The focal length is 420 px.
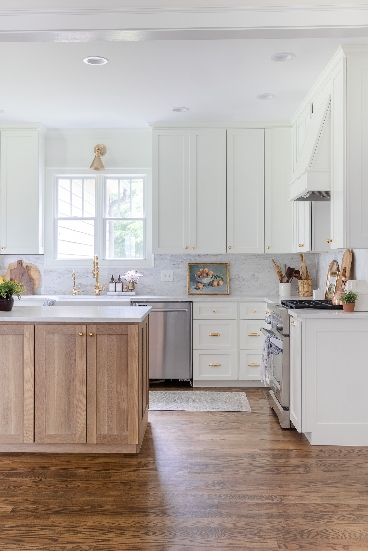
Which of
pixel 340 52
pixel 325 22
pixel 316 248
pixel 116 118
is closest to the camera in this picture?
pixel 325 22

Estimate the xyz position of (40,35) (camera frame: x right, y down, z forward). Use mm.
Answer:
(-858, -1436, 2529)

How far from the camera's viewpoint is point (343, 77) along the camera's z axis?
117 inches

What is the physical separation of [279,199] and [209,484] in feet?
10.3

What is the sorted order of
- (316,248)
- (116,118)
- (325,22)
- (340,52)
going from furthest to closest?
1. (116,118)
2. (316,248)
3. (340,52)
4. (325,22)

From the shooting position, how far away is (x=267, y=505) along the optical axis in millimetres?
2193

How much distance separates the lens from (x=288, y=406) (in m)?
3.31

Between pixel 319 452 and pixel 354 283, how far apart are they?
122 centimetres

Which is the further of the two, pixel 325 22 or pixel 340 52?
pixel 340 52

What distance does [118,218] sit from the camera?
17.0ft

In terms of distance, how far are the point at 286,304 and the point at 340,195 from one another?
0.95m

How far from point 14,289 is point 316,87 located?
9.74 ft

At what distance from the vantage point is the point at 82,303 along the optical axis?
4457mm

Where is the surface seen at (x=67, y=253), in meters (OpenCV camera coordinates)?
(-1.43, -0.28, 5.20)

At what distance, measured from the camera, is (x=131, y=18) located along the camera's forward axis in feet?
8.02

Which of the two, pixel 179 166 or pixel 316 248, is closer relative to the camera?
pixel 316 248

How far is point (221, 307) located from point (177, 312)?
46 centimetres

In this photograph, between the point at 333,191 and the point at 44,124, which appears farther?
the point at 44,124

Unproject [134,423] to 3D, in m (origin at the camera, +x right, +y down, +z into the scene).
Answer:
(-0.32, 0.95, 2.71)

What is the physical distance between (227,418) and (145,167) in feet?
10.0

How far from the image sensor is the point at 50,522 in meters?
2.05

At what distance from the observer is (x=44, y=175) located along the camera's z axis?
5.08 m

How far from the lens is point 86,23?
2449 mm
